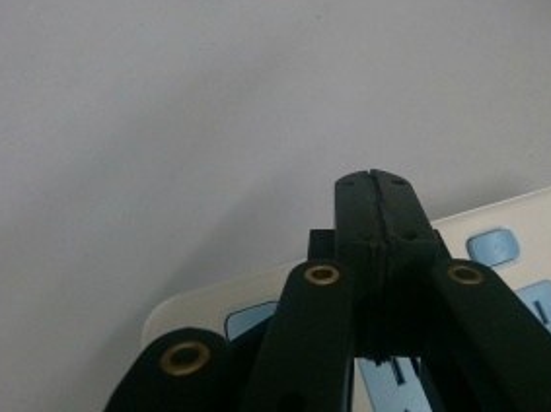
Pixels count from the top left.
From the image, the width of the blue switch at pixel <493, 247> is estimated at 0.4 inches.
The distance from the camera to the blue switch at pixel <493, 247> is 5.9 inches.
